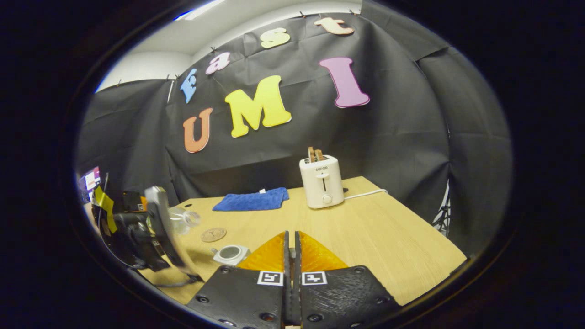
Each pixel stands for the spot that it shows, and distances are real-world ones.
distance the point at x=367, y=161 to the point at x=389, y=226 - 18 inches
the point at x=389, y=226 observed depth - 11 inches
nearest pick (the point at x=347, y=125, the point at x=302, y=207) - the point at x=302, y=207
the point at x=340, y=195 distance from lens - 19 inches
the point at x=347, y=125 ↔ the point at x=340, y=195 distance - 15 inches
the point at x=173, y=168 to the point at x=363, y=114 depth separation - 20 inches
